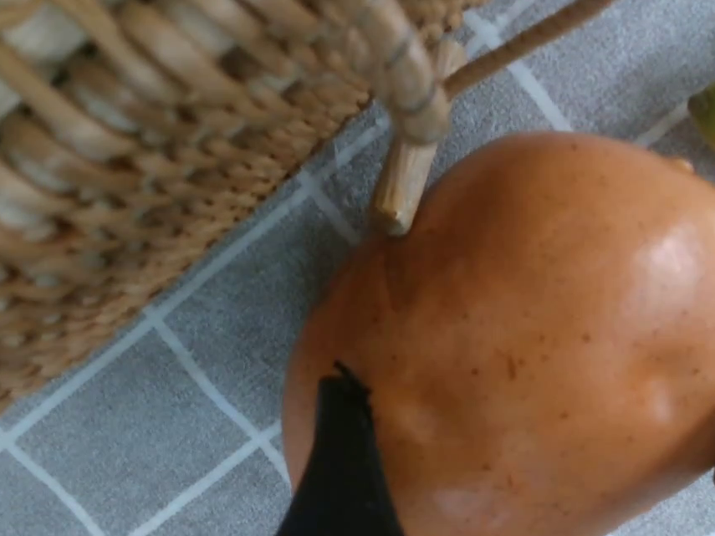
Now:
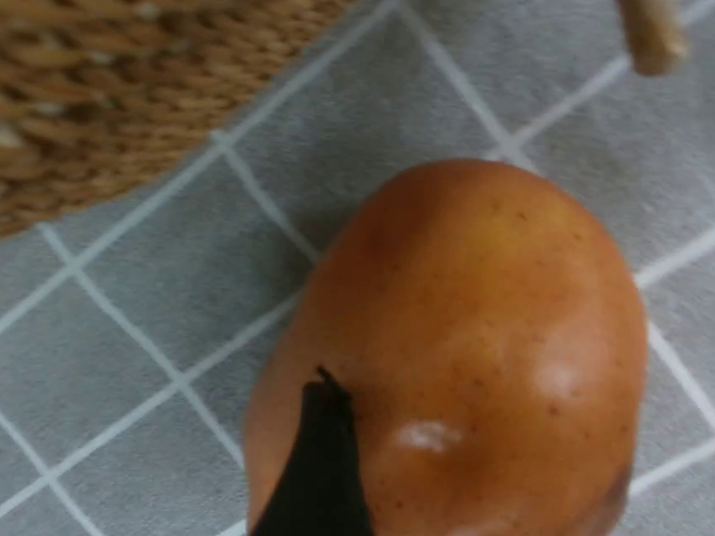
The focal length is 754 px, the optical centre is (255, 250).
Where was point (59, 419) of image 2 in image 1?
out of view
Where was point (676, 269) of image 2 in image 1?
hidden
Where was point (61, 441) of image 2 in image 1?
out of view
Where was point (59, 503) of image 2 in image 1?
out of view
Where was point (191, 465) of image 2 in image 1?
out of view
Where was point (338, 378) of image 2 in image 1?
on the gripper
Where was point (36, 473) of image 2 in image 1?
out of view
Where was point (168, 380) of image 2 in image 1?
out of view
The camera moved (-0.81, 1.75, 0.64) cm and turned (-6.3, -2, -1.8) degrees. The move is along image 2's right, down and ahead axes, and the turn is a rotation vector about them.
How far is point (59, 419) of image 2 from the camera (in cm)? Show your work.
Match in image 1: out of view, so can't triangulate
Estimated depth ≈ 18.8 cm
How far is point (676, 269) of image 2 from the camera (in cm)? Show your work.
Match in image 1: hidden, so can't triangulate
Estimated depth ≈ 15.3 cm
